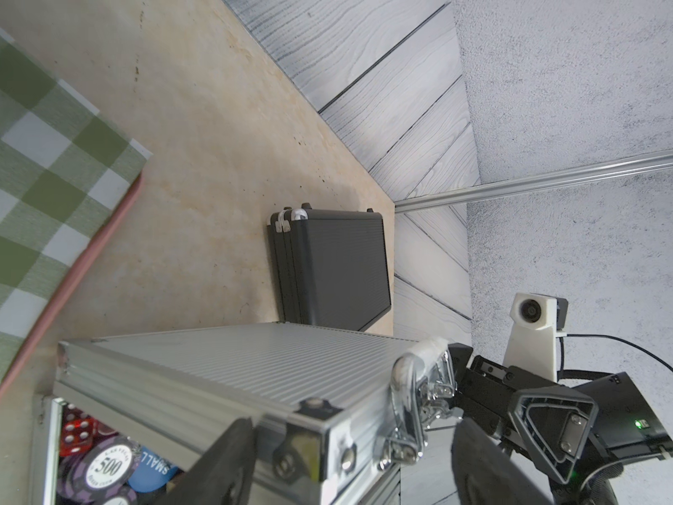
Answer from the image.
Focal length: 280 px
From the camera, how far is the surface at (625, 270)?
It's roughly 617 mm from the lens.
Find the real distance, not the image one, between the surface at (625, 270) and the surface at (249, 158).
It's about 822 mm.
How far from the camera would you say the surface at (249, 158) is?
It's about 380 mm away.
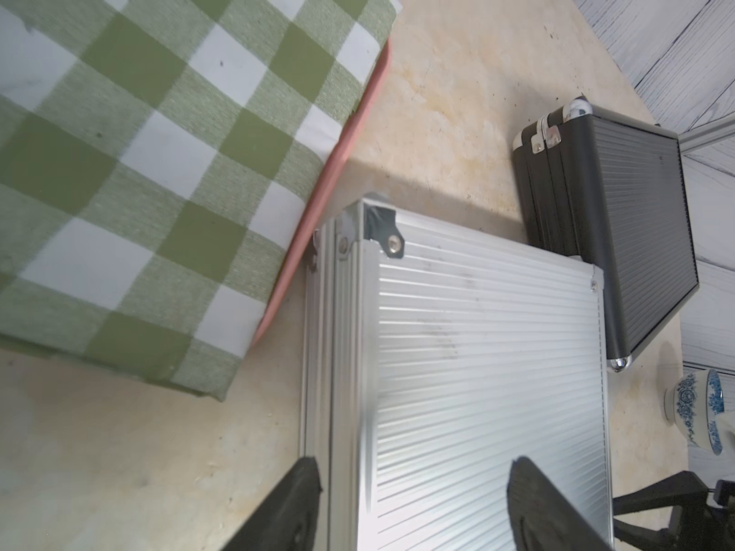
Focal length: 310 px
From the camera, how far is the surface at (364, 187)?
It's roughly 186 mm from the lens.
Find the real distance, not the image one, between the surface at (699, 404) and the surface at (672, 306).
It's about 218 mm.
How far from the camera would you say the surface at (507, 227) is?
It's about 258 mm away.
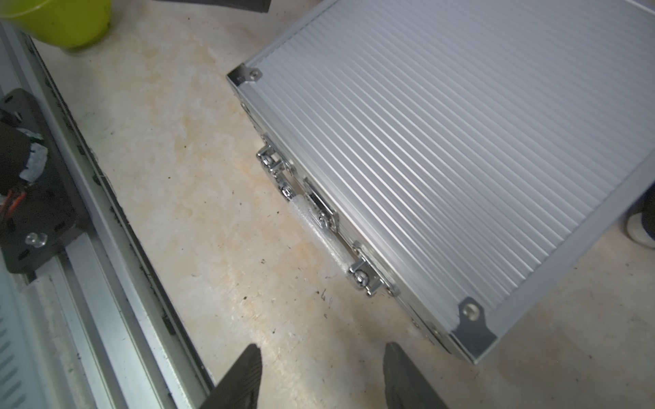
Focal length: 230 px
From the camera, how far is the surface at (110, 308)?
It's roughly 177 mm from the lens.
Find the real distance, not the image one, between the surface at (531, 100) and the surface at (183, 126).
It's about 264 mm.
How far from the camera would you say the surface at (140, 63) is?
It's about 247 mm away.
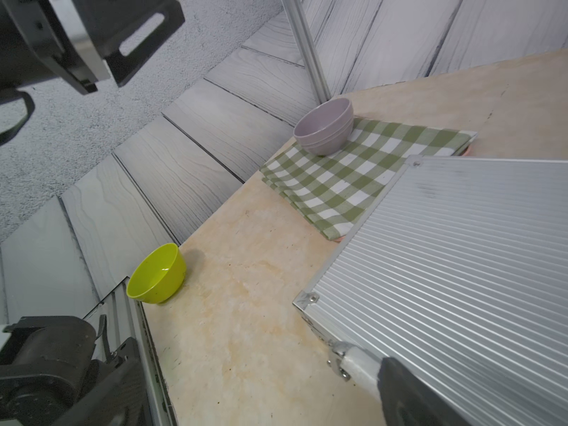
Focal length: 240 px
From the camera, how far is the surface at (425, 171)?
It's roughly 245 mm from the lens.
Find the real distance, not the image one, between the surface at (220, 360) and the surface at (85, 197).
It's about 427 mm.
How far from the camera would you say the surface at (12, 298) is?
It's about 402 mm away.
